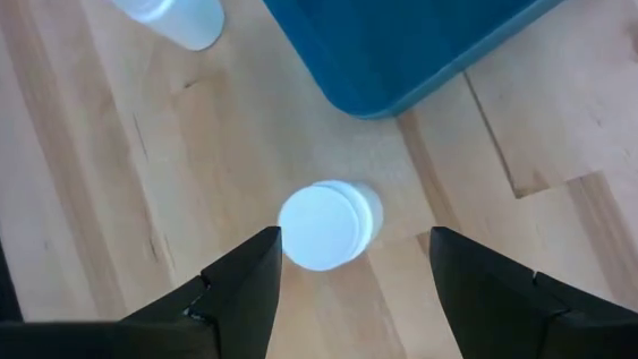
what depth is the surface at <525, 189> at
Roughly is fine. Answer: Roughly 195 mm
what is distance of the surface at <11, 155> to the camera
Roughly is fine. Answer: Roughly 296 mm
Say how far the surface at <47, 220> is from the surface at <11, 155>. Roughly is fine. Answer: Roughly 62 mm
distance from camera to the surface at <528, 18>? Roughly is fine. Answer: Roughly 166 mm
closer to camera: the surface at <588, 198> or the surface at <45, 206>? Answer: The surface at <588, 198>
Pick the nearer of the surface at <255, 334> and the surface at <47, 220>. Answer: The surface at <255, 334>
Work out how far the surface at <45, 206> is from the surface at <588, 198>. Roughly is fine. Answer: Roughly 365 mm
